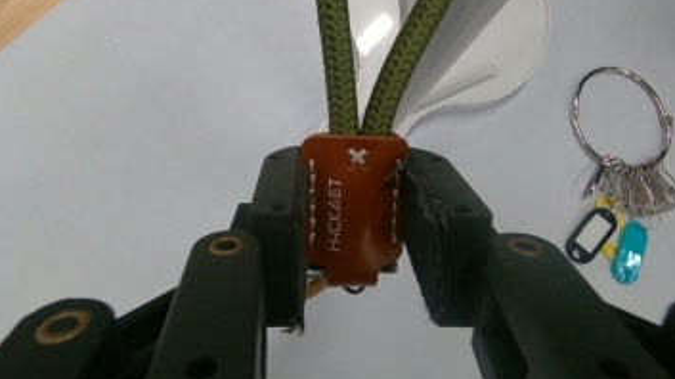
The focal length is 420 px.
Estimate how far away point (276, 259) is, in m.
0.080
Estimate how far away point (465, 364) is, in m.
0.274
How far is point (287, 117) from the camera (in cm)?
28.9
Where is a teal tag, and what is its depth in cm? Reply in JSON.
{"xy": [626, 265], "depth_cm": 30.0}
